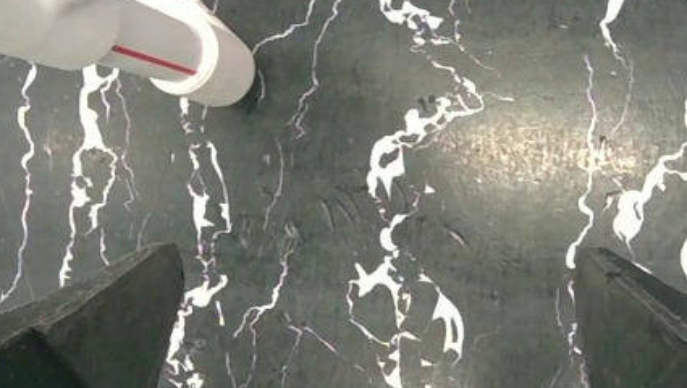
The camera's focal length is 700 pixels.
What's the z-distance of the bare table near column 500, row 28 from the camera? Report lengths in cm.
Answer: Estimated at 30.1 cm.
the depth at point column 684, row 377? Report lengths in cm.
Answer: Close to 8.7 cm.
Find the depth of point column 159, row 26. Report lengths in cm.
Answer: It's about 25.2 cm away.
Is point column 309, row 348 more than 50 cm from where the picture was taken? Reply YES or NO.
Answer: NO.
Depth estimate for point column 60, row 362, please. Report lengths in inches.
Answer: Point column 60, row 362 sits about 4.0 in away.
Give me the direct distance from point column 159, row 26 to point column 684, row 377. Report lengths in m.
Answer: 0.214 m
